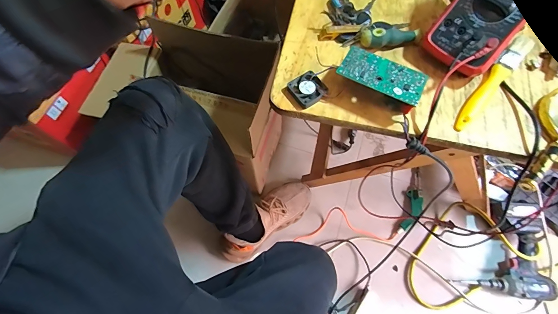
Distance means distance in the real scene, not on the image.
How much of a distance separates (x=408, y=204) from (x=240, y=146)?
0.548 m

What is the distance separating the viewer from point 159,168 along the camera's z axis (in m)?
0.443

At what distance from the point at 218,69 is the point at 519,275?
36.02 inches

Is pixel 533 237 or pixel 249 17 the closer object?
pixel 533 237

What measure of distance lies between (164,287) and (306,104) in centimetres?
28.7

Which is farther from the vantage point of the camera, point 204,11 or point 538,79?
point 204,11

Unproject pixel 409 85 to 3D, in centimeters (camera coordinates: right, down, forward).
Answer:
(15.2, -8.3, 34.8)

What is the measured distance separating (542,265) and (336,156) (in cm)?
61.3

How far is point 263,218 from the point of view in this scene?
0.748 m

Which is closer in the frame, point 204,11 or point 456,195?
point 456,195

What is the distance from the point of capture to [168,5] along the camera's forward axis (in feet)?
2.921

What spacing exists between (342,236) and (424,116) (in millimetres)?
545

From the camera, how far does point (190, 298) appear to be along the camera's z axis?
1.248 ft

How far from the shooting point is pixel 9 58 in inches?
8.21

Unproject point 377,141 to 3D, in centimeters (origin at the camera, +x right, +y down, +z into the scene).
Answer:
(31.7, -5.0, 95.9)

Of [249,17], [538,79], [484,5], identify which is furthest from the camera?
[249,17]

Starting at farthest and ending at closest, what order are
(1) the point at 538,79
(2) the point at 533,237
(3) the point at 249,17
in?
(3) the point at 249,17 → (2) the point at 533,237 → (1) the point at 538,79

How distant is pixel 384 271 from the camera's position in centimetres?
80.3

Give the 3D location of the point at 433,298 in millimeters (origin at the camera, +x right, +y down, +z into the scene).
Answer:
(400, 366, 772)

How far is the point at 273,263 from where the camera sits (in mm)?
511

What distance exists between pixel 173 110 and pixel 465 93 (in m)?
0.409

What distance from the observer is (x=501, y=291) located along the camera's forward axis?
0.750 meters

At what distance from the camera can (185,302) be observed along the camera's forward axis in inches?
14.76
